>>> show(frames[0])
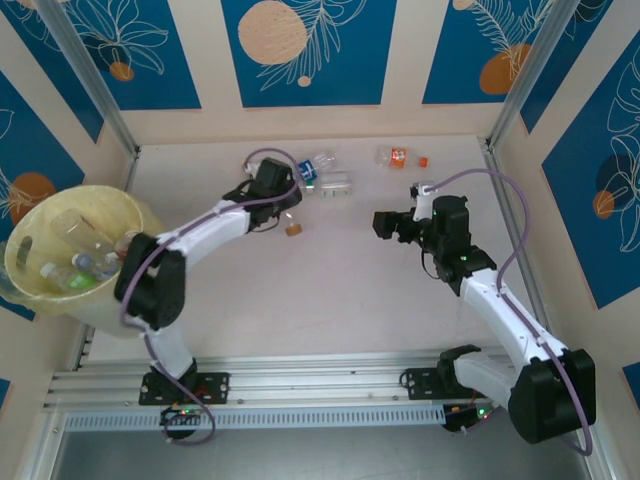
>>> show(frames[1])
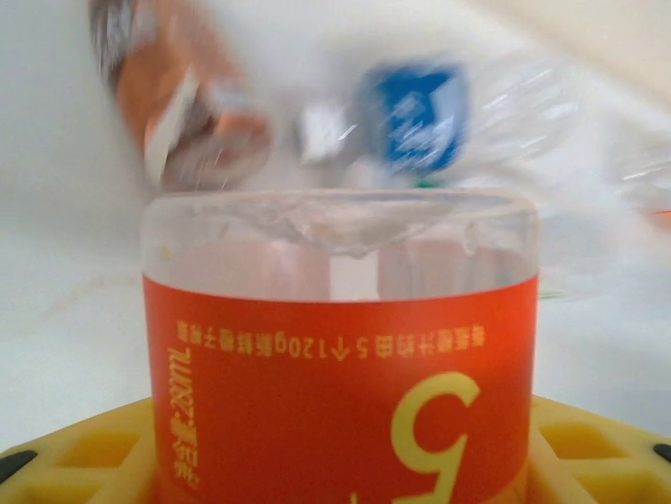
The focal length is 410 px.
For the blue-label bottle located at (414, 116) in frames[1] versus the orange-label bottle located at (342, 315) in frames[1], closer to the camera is the orange-label bottle.
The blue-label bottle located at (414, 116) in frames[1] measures 61mm across.
